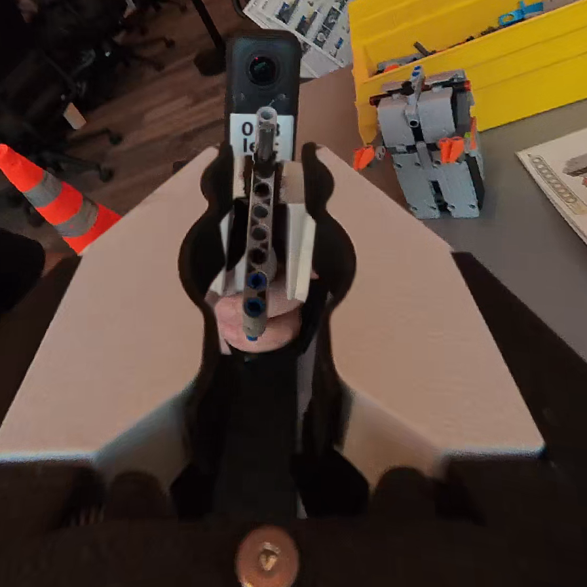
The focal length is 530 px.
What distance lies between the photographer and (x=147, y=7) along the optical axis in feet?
14.14

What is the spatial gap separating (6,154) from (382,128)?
1011 mm

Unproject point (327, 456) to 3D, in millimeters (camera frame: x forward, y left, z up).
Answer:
(362, -22, -98)

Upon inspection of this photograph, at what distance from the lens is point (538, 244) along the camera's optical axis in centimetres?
39.4

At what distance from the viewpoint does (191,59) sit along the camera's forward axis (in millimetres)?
3168

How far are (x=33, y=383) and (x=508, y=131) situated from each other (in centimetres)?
50.2

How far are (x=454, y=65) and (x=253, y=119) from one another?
229mm

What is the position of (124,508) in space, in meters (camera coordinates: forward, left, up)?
(0.062, 0.018, -0.022)

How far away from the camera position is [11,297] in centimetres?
39.9

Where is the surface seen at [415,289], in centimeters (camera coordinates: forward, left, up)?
(8.9, -2.0, 0.2)

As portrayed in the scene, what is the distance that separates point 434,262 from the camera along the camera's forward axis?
0.09m

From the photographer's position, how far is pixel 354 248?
0.10 metres

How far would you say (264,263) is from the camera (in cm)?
16.0

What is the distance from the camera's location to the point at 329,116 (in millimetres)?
634

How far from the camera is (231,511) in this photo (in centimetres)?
34.4
